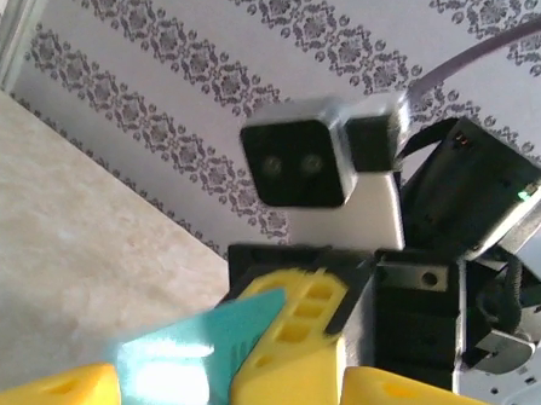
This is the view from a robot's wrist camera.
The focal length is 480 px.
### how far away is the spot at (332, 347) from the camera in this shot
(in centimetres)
About 14.8 centimetres.

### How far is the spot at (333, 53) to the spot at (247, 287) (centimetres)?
About 55.8 centimetres.

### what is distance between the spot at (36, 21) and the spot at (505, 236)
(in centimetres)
About 78.0 centimetres.

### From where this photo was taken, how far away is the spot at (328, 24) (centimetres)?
About 67.2 centimetres.

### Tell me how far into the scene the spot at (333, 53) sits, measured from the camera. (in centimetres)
About 68.1 centimetres.

